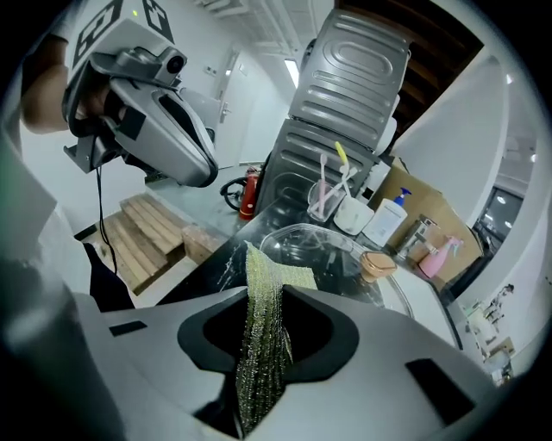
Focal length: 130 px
**Question:** Of the spot at pixel 261,108 and the spot at pixel 261,276, which lies nearer to the camera?
(a) the spot at pixel 261,108
(b) the spot at pixel 261,276
**Answer:** (b)

**Question:** What's the depth of the spot at pixel 197,180 in this frame?
(a) 8 centimeters
(b) 4 centimeters
**Answer:** (a)

**Question:** Estimate the depth separation of the spot at pixel 374,124 relative to the spot at pixel 185,162.
(a) 24 centimeters
(b) 36 centimeters
(c) 55 centimeters
**Answer:** (b)

**Question:** How far away from the viewer does the spot at pixel 336,164 sit?
(a) 59 centimeters
(b) 18 centimeters
(c) 33 centimeters
(d) 10 centimeters
**Answer:** (a)

**Question:** Quick one: depth of the spot at pixel 243,300?
(a) 8 centimeters
(b) 4 centimeters
**Answer:** (a)

**Question:** What is the direct line distance between the spot at pixel 374,124 and the spot at pixel 197,180?
(a) 48 centimeters
(b) 124 centimeters
(c) 30 centimeters
(d) 77 centimeters
**Answer:** (d)

**Question:** How much is the distance from the spot at pixel 261,276 to the spot at pixel 261,108?
(a) 1094 centimeters
(b) 342 centimeters
(c) 612 centimeters
**Answer:** (b)

